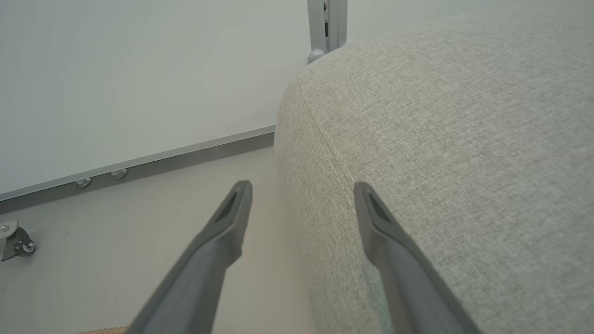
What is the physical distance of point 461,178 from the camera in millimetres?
127

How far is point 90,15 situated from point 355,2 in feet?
1.586

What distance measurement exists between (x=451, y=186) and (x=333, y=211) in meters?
0.069

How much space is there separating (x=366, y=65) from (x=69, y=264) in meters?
0.717

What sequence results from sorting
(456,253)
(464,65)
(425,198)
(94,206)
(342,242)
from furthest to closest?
(94,206) > (464,65) > (342,242) > (425,198) > (456,253)

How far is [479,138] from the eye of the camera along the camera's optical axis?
0.454 feet

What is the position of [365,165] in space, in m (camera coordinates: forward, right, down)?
(0.161, 0.044, -0.001)

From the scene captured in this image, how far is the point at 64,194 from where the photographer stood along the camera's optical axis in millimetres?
694

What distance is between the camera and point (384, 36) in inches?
10.62

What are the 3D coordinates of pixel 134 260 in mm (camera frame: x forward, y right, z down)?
(521, -354, 202)

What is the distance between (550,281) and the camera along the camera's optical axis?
0.285 feet

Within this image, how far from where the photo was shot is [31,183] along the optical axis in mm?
602

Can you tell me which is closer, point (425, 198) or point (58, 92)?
point (425, 198)

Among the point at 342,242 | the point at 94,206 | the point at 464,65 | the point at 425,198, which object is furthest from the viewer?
the point at 94,206

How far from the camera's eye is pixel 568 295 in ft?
0.269

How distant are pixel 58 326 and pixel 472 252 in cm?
68.2

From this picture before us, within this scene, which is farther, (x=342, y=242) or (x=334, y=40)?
(x=334, y=40)

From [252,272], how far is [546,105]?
47.1 centimetres

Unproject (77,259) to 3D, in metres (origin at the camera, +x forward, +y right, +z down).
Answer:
(0.537, -0.503, 0.209)

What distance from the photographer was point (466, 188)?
12.3 centimetres

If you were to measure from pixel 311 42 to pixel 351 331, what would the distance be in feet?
1.793

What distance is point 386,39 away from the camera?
10.14 inches

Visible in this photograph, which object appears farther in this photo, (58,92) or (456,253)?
(58,92)
